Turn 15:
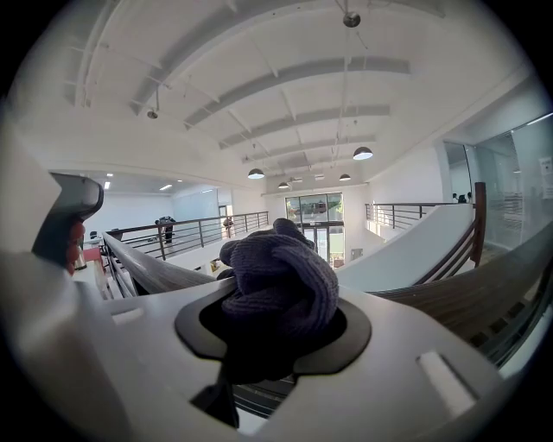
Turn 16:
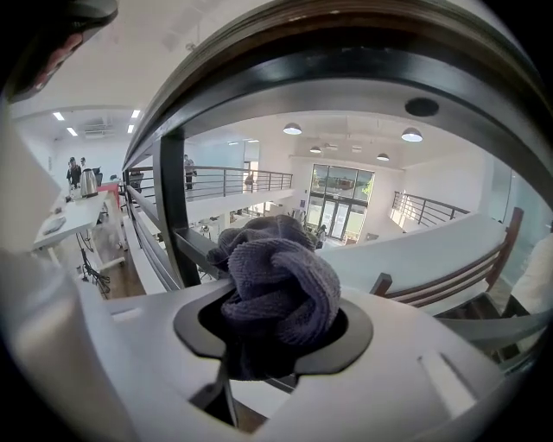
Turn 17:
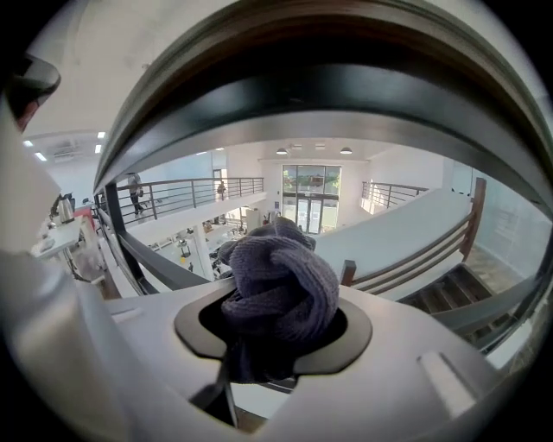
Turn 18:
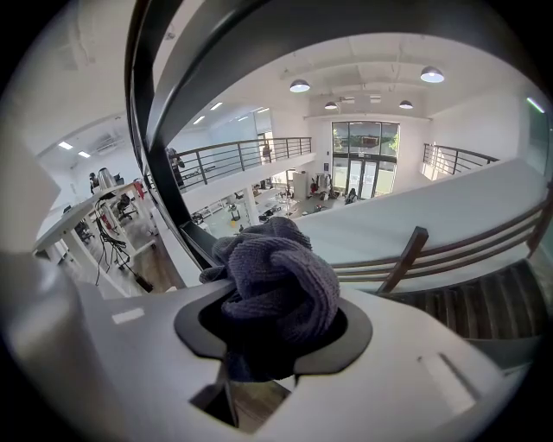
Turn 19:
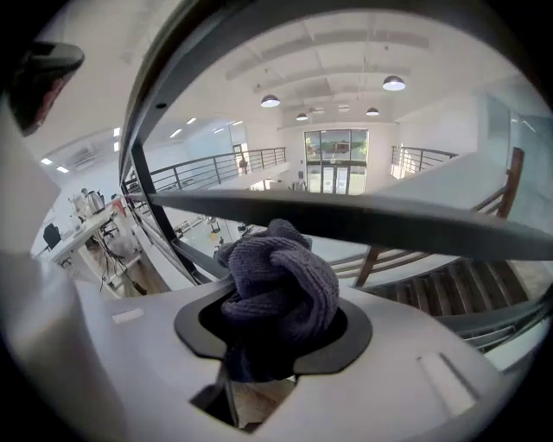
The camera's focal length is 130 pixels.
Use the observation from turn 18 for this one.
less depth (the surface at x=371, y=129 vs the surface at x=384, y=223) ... The surface at x=384, y=223.
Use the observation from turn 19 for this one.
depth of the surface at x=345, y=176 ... 523 centimeters.
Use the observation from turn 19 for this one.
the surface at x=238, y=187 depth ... 341 centimeters.
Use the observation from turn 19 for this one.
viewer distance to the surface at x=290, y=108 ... 442 centimeters.
